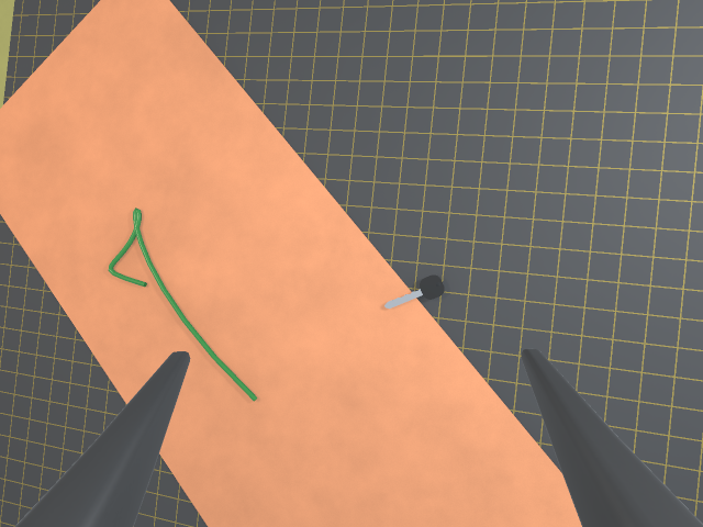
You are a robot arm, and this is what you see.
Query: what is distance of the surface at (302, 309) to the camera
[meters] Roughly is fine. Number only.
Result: 0.39
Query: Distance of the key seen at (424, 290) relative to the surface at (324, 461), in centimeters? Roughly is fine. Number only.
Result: 17
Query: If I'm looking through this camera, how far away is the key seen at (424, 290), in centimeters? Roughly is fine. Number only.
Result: 36
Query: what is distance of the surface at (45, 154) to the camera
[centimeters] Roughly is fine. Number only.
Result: 45
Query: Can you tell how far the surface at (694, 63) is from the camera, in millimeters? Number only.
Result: 330
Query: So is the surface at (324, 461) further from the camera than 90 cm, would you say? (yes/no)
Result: no
